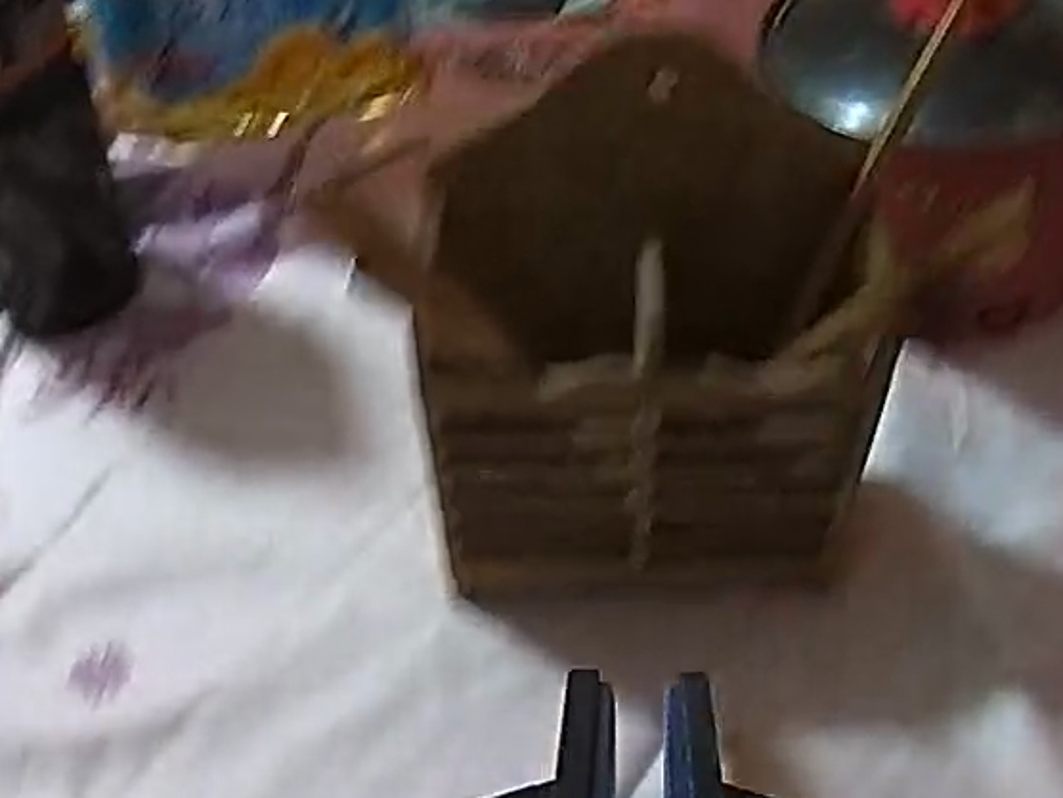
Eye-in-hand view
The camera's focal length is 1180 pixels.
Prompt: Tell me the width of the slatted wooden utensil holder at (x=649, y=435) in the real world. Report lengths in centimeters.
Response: It's about 14.2 centimeters across.

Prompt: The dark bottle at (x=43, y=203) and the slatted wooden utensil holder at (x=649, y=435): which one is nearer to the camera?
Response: Closer: the slatted wooden utensil holder

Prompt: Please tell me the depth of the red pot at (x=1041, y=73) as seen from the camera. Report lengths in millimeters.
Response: It's roughly 441 millimeters from the lens.

